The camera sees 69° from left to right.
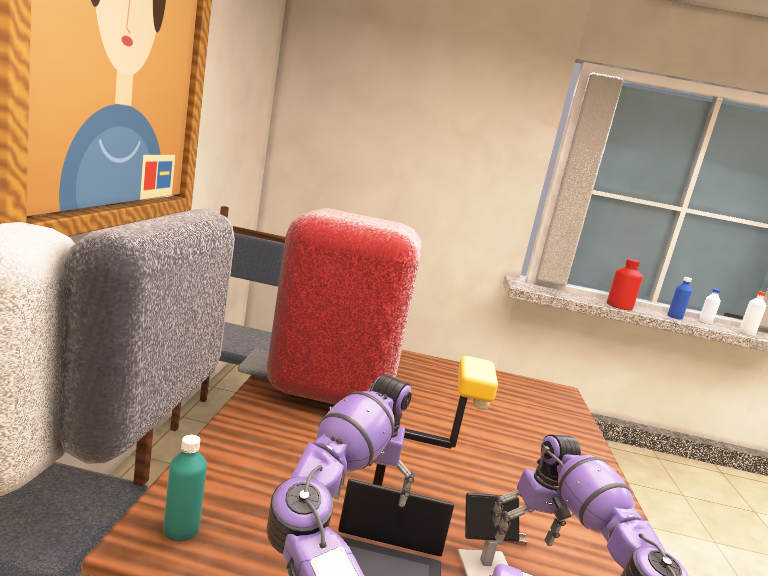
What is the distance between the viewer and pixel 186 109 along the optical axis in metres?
2.263

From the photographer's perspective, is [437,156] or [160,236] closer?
[160,236]

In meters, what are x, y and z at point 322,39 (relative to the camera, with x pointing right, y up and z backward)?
(-0.393, 1.590, -3.560)

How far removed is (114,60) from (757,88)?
3.500m

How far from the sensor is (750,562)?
281.4 centimetres

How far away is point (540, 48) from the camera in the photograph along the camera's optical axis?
342.2cm

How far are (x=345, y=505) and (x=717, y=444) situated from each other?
346.6cm

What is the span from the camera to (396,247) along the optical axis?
173.4cm

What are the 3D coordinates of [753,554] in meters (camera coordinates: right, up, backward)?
(1.915, -1.381, -2.884)

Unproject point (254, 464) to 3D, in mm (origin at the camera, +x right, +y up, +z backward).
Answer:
(-369, -503, -1588)

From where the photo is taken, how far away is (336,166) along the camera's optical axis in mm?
3738

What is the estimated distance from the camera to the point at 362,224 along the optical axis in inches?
70.49

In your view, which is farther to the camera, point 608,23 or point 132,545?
point 608,23

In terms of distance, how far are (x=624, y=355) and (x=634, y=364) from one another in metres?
0.095

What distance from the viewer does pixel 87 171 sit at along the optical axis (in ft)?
5.661

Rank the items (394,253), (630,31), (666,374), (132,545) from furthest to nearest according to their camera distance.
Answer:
1. (666,374)
2. (630,31)
3. (394,253)
4. (132,545)

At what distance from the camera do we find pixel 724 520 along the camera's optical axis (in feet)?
10.319

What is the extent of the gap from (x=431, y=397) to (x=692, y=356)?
2.420 meters

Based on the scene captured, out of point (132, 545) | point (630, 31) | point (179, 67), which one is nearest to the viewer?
point (132, 545)

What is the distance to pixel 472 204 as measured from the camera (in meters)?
3.690

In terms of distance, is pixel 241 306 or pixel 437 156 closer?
pixel 437 156

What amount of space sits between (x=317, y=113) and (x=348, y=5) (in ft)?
2.239

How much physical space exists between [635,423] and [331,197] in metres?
2.633
